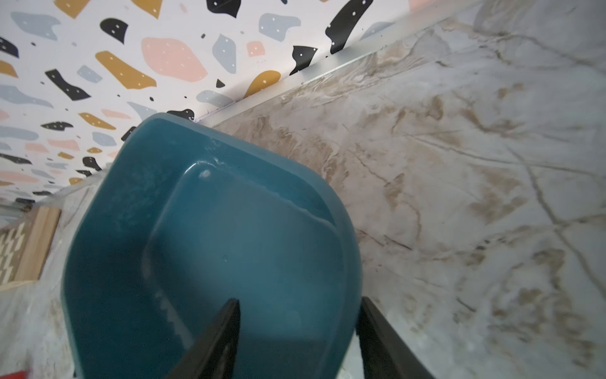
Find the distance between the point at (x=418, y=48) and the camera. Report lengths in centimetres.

16.7 cm

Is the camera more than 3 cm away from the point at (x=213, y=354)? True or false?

true

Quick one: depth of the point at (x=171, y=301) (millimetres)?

198 mm

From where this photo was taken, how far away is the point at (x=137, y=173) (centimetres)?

21.1 cm

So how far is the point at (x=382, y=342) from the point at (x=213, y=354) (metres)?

0.054 m

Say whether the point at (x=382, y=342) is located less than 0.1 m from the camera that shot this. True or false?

true

